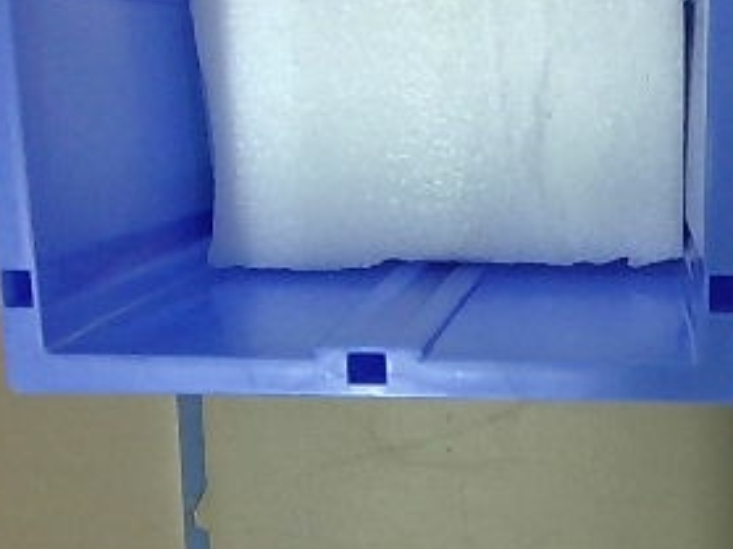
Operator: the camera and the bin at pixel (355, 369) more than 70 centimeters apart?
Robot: no
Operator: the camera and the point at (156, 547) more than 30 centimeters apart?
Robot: yes
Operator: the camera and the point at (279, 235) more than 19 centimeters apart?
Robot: yes
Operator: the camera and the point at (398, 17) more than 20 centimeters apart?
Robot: yes
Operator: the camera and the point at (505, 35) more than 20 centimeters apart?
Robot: yes
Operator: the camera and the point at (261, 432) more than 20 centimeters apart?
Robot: yes
